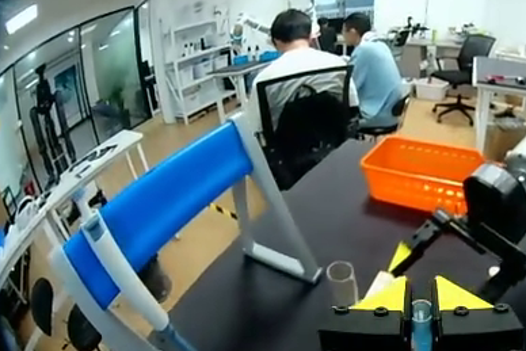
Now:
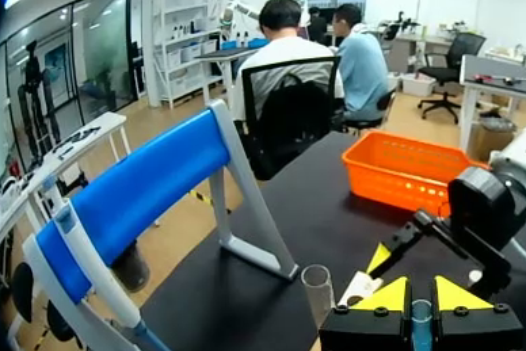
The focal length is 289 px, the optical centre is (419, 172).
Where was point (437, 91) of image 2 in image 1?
[450, 94]
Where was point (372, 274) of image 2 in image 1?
[393, 272]
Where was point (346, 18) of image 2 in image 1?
[355, 26]
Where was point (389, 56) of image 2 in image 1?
[401, 62]
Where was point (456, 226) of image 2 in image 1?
[473, 223]
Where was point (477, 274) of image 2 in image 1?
[495, 268]
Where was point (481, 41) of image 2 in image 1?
[491, 42]
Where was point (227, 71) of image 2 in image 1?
[240, 85]
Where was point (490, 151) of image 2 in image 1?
[506, 151]
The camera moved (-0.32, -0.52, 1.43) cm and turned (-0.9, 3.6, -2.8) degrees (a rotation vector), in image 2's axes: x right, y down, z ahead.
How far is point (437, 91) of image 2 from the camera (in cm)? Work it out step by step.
In image 1: (450, 94)
Lens distortion: small
With the camera's turn undone = (450, 94) rotated by (0.9, -3.6, 2.8) degrees = (436, 91)
Shift in x = 436 - 437 = -1 px, too small to triangulate
Depth by eye ~ 378.4 cm
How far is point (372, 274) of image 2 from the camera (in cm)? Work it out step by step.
In image 1: (393, 272)
Lens distortion: too large to triangulate
Depth by eye ~ 30.3 cm
